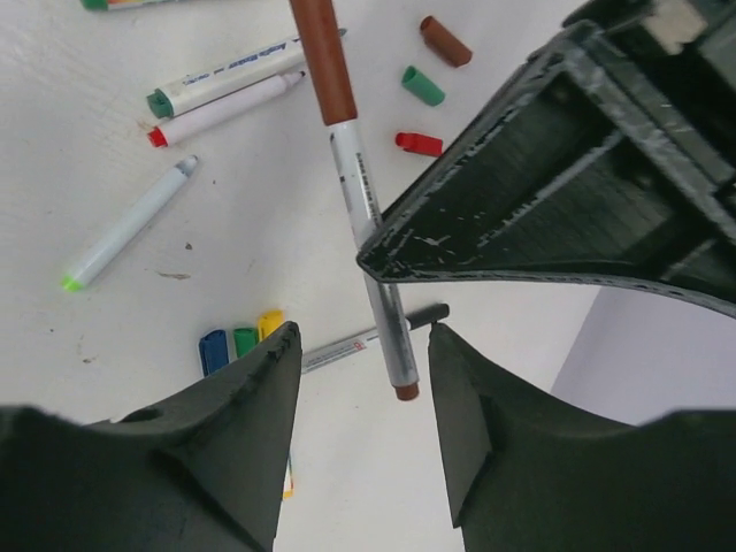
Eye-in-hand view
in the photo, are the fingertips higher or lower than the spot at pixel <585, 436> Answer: higher
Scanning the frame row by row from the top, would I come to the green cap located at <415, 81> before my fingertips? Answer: yep
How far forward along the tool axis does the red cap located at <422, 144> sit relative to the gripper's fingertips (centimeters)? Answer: 16.9 cm
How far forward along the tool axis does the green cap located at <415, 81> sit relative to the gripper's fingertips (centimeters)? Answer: 18.7 cm
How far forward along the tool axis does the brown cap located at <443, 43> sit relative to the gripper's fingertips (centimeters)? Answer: 20.9 cm
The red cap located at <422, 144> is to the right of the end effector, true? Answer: yep
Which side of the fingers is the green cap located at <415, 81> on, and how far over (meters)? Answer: right by 0.029 m
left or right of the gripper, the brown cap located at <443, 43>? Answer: right
